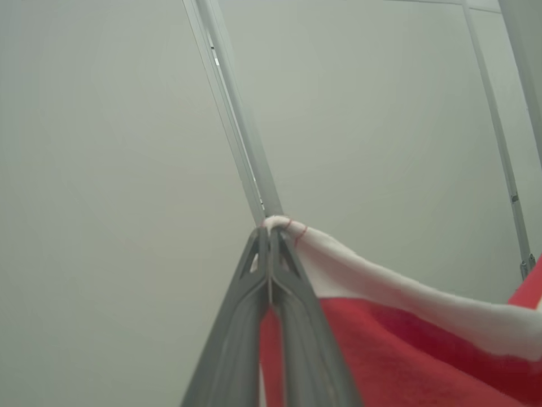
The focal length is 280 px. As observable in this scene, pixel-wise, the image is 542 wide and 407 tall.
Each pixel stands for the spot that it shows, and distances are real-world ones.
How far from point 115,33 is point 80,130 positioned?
18.7 cm

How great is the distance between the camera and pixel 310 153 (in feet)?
2.186

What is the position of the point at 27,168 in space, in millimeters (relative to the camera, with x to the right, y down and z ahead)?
(-373, -53, 419)

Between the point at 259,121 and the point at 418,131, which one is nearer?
the point at 259,121

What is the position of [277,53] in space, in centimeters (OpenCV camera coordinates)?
(1.5, -34.2, 64.6)

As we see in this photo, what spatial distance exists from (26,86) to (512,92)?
56.62 inches

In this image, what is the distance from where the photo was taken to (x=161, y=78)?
1.718 ft

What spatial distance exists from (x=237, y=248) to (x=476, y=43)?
1.160 metres

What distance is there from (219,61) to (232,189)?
264 millimetres

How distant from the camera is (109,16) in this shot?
0.488m

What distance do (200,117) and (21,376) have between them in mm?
513

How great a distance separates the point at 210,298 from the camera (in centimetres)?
52.9

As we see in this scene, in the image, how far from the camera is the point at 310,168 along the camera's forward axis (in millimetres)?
663

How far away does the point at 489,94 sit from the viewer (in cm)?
101.5

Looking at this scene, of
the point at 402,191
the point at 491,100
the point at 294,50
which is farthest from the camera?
the point at 491,100

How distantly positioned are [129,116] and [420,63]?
85.5 cm

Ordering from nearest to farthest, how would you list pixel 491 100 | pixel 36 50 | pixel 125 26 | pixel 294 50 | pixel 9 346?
pixel 9 346, pixel 36 50, pixel 125 26, pixel 294 50, pixel 491 100

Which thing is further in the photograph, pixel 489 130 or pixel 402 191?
pixel 489 130

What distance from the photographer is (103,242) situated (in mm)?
458

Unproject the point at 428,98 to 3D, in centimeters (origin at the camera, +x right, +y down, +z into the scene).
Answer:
(49.6, -32.9, 86.9)

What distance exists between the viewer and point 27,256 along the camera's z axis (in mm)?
409

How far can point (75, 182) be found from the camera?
17.64 inches

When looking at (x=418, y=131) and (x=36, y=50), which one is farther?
(x=418, y=131)
